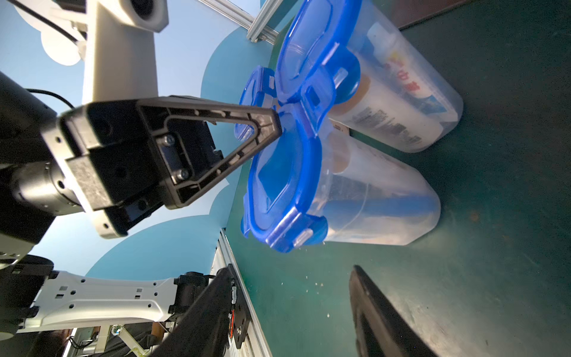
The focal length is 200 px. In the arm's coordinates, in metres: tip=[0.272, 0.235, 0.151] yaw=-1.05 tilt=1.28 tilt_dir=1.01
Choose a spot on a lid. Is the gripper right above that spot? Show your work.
Lid: pixel (286, 165)
Going straight down, the gripper lands at: (439, 289)
Offset right in the image ≈ 0.008 m, ignoring height (the point only appears left of the landing spot because of the viewpoint)
Offset up in the image ≈ 0.054 m
Image right, in the arm's axes = (cos(yaw), sin(yaw)) = (cos(-1.05), sin(-1.05)) = (0.498, -0.867)
Image up, in the arm's axes = (-sin(yaw), cos(yaw)) = (0.867, 0.498)
Move = offset right × image right + offset up × image up = 0.008 × (0.498, -0.867) + 0.054 × (0.867, 0.498) = (0.051, 0.020) m
New position = tip + move = (0.272, 0.235) + (0.051, 0.020) = (0.323, 0.255) m
Length of the move = √(0.051² + 0.020²) = 0.055 m
Lined up (within 0.02 m)? 0.055 ≥ 0.02, so no
